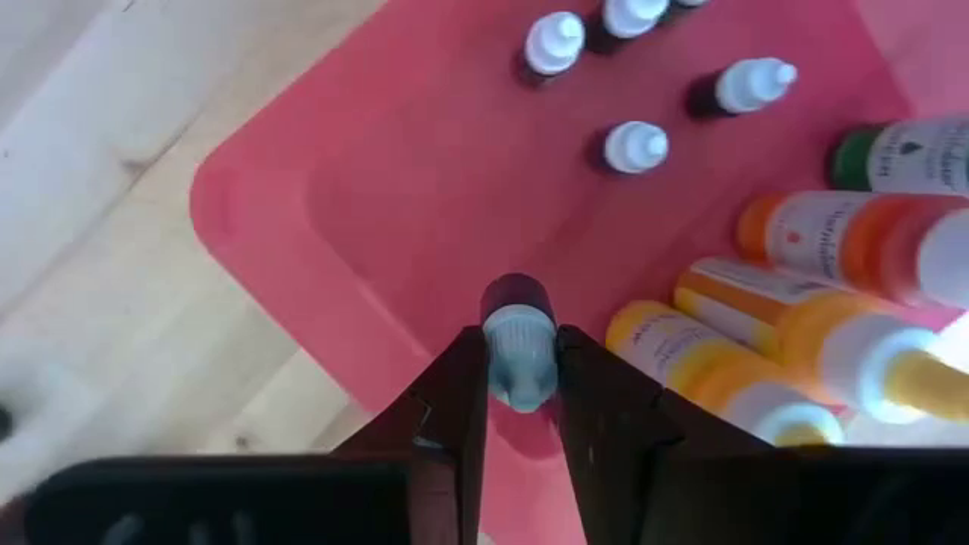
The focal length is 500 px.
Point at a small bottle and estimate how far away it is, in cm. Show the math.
Position in the image: (735, 91)
Edges: (733, 65), (749, 111)
Size in the image = √((749 − 733)² + (111 − 65)²) = 49 px
Physical size ≈ 1.7 cm
Depth = focal length × physical size ÷ size in the image = 500 × 1.7 ÷ 49 = 17.3 cm
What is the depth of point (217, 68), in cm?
18.4
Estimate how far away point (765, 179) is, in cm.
21.4
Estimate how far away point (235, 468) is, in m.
0.035
